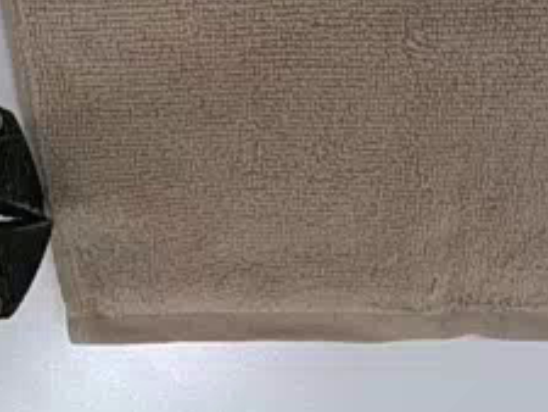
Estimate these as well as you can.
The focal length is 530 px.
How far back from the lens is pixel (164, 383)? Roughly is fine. 8 inches
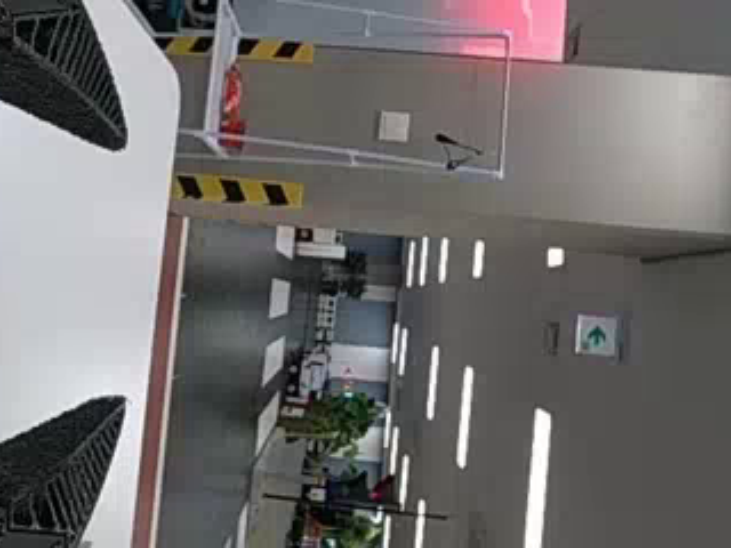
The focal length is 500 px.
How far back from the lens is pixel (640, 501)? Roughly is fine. 110 inches
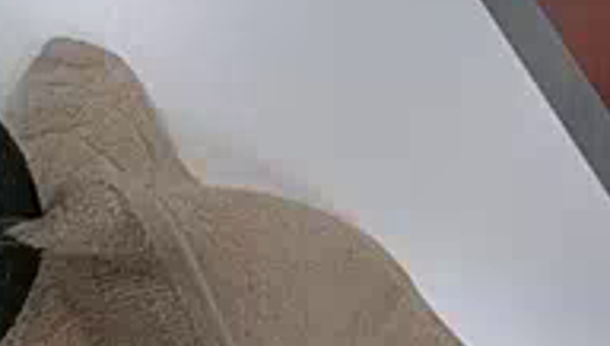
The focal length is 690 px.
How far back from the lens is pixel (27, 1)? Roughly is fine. 11 inches
